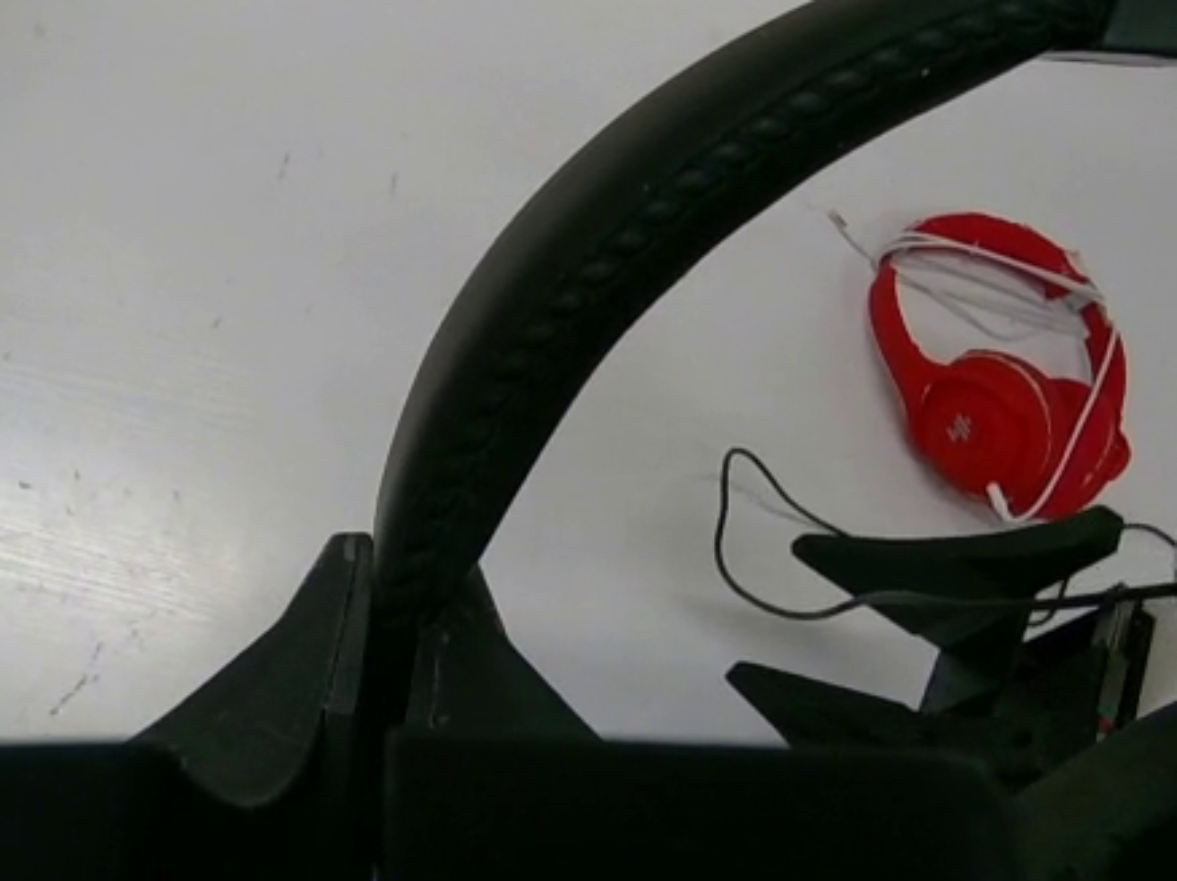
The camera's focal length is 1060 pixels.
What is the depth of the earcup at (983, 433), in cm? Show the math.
Actual size ≈ 8.4 cm
Edges: (956, 488), (1020, 360)
Size in pixels = sqrt((1020 - 956)^2 + (488 - 360)^2) = 143 px
Distance = focal length * actual size / size in pixels = 1060 * 8.4 / 143 = 62.3 cm
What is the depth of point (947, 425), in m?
0.635
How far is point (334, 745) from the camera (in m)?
0.081
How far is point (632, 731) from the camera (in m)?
0.592
